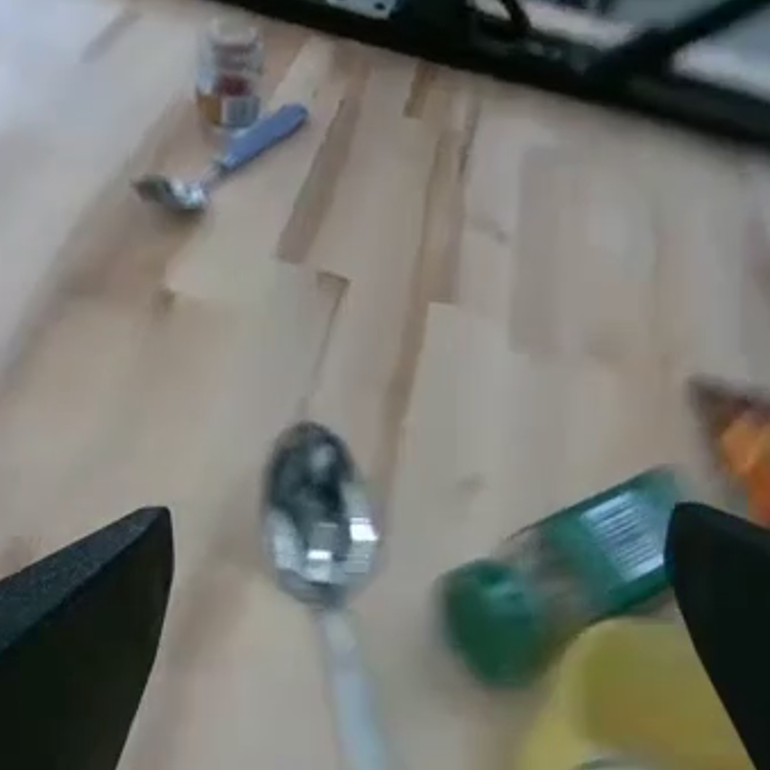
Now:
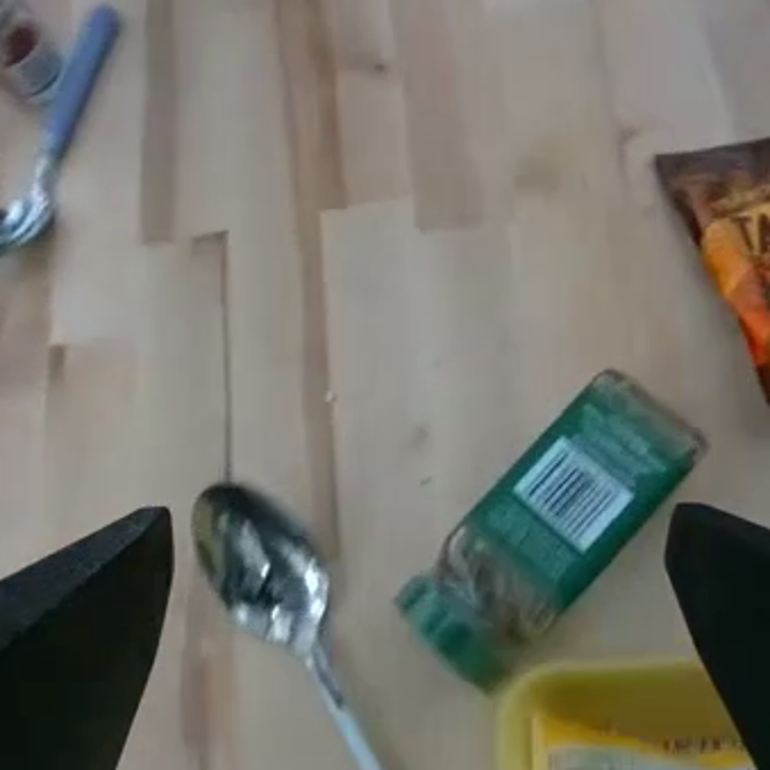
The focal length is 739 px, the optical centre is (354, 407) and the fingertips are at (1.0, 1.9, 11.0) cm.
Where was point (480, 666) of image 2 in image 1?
[517, 654]
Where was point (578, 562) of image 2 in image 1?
[620, 588]
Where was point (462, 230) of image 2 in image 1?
[541, 360]
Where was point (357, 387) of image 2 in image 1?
[429, 429]
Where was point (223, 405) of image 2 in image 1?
[306, 390]
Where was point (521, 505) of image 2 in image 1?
[584, 529]
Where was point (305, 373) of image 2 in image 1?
[387, 400]
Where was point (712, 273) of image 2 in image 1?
[729, 457]
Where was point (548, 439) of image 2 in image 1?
[609, 494]
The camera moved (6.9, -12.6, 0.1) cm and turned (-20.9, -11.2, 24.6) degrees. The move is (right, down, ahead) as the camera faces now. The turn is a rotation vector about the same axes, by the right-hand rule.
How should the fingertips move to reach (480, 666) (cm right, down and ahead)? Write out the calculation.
Same point in image 1: (517, 654)
Lens distortion: small
Corrected for the turn = (517, 654) rotated by (20.9, 11.2, -24.6) degrees = (701, 266)
Parallax in y = 266 − 666 = -400 px
Pixels from centre = 266 − 407 = -141 px
Depth = (focal length × move down − pixels from centre × move ahead) / parallax = (739 × (-12.6) − (-141) × 0.1) / (-400) = (-9311.4 − (-14.1)) / (-400) = -9297.3 / (-400) = 23.2 cm
Right of the camera = (x − centre x) × depth / focal length = (480 − 354) × 23.2 / 739 = 4.0 cm
Down from the camera = (y − centre y) × depth / focal length = (666 − 407) × 23.2 / 739 = 8.1 cm
Offset = (right, down, depth) − fingertips = (4.0, 8.1, 23.2) − (1.0, 1.9, 11.0) = (3.0, 6.2, 12.2) cm
Between the fingers? no
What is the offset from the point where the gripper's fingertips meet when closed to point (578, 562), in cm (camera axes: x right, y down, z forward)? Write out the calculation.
Same point in image 1: (620, 588)
Lens distortion: small
Corrected for the turn = (620, 588) rotated by (20.9, 11.2, -24.6) degrees = (796, 152)
Parallax in y = 152 − 562 = -410 px
Pixels from centre = 152 − 407 = -255 px
Depth = (focal length × move down − pixels from centre × move ahead) / parallax = (739 × (-12.6) − (-255) × 0.1) / (-410) = (-9311.4 − (-25.5)) / (-410) = -9285.9 / (-410) = 22.6 cm
Right of the camera = (x − centre x) × depth / focal length = (578 − 354) × 22.6 / 739 = 6.9 cm
Down from the camera = (y − centre y) × depth / focal length = (562 − 407) × 22.6 / 739 = 4.7 cm
Offset = (right, down, depth) − fingertips = (6.9, 4.7, 22.6) − (1.0, 1.9, 11.0) = (5.9, 2.8, 11.6) cm
Between the fingers? no
